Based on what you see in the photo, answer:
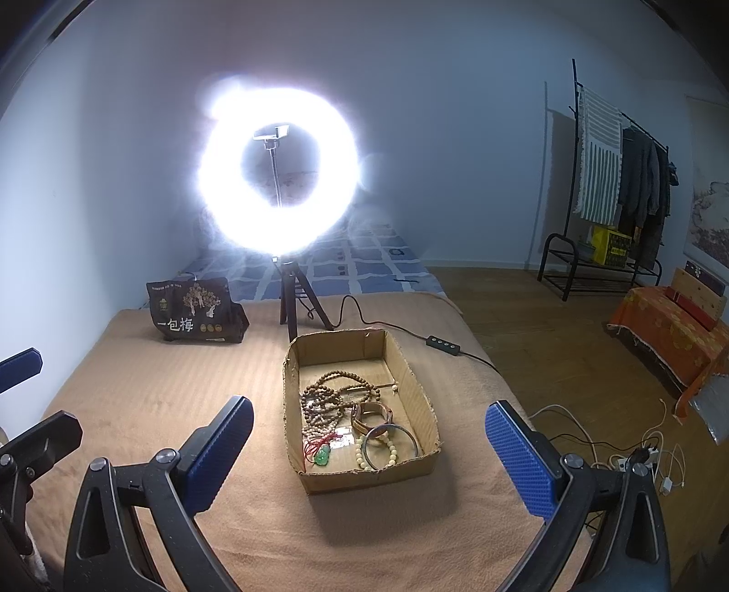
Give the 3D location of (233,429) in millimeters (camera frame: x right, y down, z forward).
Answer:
(-49, 42, 89)

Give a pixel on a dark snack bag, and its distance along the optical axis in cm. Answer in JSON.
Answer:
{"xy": [195, 312], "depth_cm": 51.4}

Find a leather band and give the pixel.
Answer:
(371, 407)

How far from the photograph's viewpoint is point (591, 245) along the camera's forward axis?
148.3 cm

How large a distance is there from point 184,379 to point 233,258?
2.468ft

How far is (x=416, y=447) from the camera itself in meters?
0.327

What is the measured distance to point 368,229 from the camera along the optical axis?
1.488 m

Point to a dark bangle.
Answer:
(394, 444)

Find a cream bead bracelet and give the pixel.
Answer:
(361, 452)

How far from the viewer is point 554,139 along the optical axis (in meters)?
1.430

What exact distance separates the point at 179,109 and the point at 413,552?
1502mm

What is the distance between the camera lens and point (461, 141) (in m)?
1.460

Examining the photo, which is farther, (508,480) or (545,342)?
(545,342)

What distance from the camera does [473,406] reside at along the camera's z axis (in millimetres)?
404

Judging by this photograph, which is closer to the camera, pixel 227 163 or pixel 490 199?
pixel 227 163

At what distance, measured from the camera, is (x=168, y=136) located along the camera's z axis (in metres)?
0.729

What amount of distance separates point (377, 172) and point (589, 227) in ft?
5.773

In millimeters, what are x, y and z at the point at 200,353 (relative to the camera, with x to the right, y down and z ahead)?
(-347, 76, 508)

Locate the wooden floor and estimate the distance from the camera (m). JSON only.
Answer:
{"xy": [569, 346], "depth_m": 1.081}

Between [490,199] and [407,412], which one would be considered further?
[490,199]

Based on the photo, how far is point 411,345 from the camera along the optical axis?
0.551 m

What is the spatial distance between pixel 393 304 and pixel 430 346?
191 millimetres

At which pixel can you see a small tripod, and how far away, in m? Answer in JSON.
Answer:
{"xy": [291, 309], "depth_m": 0.512}
